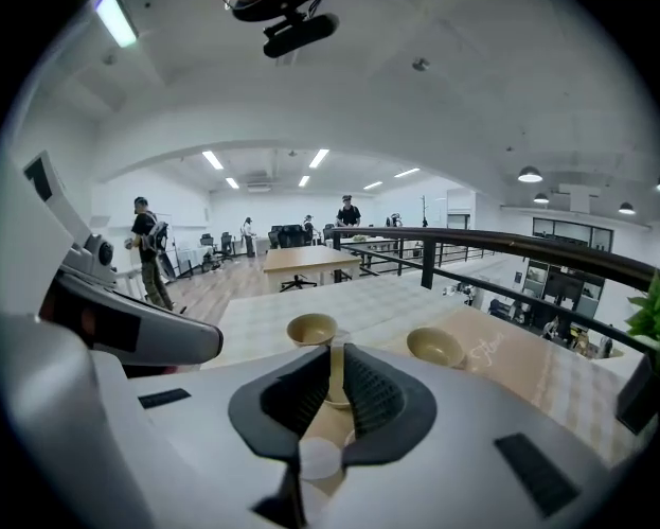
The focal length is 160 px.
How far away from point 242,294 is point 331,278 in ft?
5.189

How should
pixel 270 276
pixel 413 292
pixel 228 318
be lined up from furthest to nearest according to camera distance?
pixel 270 276 → pixel 413 292 → pixel 228 318

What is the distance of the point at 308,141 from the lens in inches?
72.32

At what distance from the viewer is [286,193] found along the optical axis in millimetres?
5339

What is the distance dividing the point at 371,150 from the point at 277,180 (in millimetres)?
4063

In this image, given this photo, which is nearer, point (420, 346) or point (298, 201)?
point (420, 346)

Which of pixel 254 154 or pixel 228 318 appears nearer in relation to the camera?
pixel 228 318

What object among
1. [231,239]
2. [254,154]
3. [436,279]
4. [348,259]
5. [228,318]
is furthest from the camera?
[231,239]

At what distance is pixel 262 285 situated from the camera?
288.4cm

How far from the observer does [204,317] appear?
1.836 meters

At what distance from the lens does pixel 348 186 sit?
5266mm

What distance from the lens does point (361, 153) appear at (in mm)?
2143

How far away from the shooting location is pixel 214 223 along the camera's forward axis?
194.08 inches

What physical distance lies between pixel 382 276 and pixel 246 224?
5.623m

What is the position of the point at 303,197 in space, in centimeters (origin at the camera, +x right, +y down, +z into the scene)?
(-95.5, -239.8, 548.2)

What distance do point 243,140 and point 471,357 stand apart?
2663mm

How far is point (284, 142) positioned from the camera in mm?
1808

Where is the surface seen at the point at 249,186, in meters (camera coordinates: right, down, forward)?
(-2.785, -2.712, 4.912)

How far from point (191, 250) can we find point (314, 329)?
4986 mm

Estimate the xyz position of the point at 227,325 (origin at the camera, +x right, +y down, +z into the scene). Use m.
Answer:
(-0.312, 0.185, 0.421)

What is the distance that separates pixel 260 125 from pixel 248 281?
9.017ft

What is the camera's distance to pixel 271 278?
1116mm
